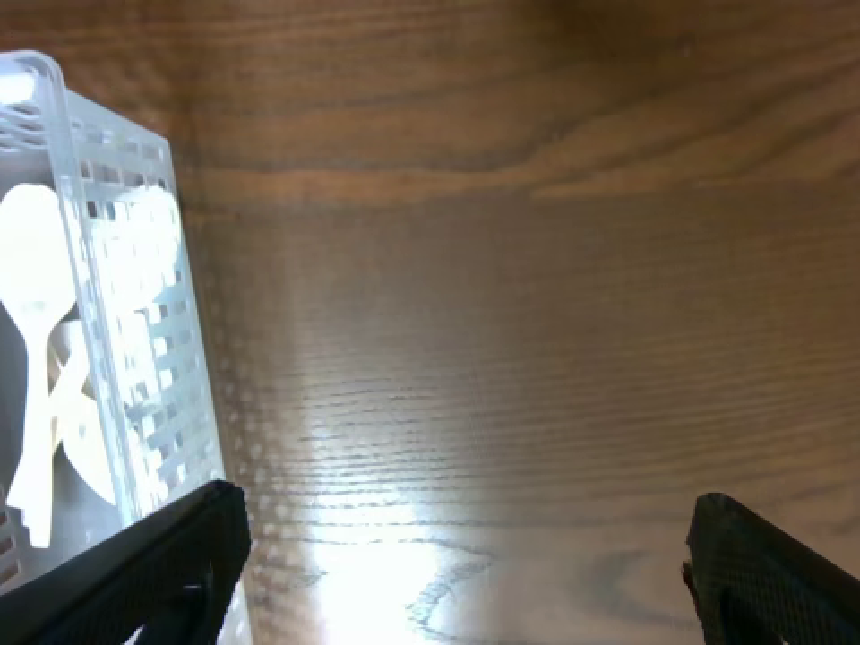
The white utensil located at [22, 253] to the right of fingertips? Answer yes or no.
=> no
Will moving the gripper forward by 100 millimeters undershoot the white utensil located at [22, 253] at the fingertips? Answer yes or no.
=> yes
